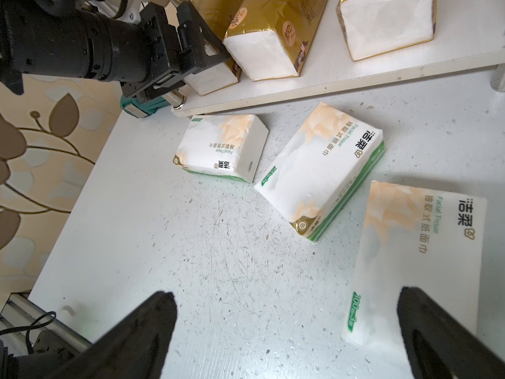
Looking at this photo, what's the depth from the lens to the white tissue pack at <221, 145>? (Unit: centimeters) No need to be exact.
34 centimeters
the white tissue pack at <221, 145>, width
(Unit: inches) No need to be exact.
3 inches
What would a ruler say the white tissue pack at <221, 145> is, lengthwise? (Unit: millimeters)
136 millimeters
